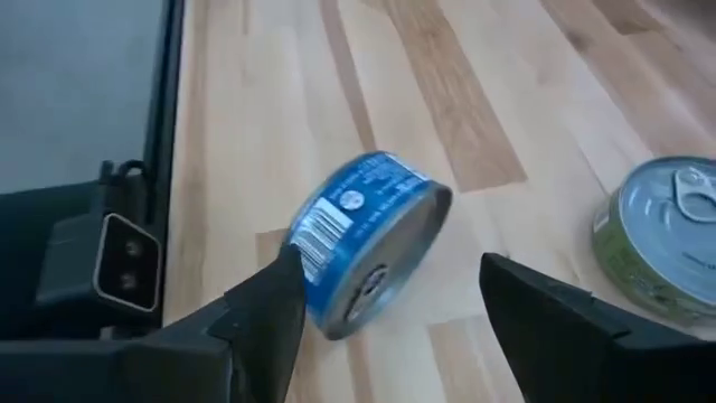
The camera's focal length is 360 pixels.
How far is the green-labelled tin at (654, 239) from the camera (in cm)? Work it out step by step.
True span ≈ 8.0 cm
Edges: (654, 160), (654, 310)
Span in the image = 310 - 160 = 150 px
Depth = focal length · true span / span in the image = 360 · 8.0 / 150 = 19.2 cm
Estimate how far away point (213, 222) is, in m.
0.226
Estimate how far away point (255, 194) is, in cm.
23.5
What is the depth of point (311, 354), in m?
0.187
